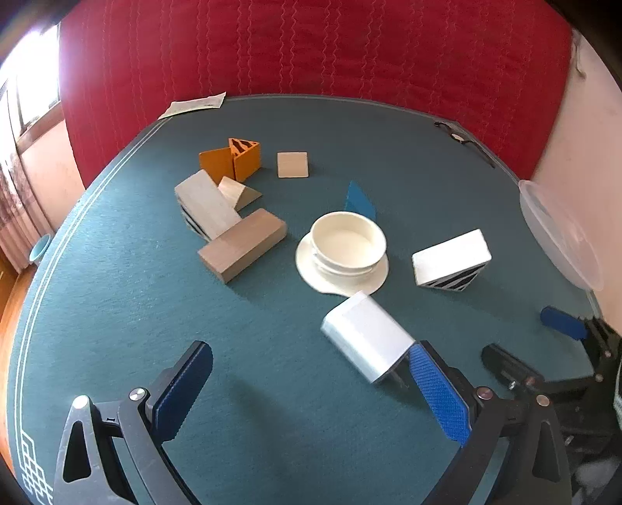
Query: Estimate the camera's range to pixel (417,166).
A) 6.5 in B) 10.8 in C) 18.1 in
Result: B
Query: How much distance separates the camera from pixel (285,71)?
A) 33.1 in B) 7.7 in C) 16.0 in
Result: C
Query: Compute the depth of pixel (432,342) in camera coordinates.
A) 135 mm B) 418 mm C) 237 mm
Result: A
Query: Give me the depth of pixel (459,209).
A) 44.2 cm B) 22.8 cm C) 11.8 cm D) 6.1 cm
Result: B
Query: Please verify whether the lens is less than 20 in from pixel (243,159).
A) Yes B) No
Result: A
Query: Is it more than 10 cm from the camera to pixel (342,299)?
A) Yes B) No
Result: A
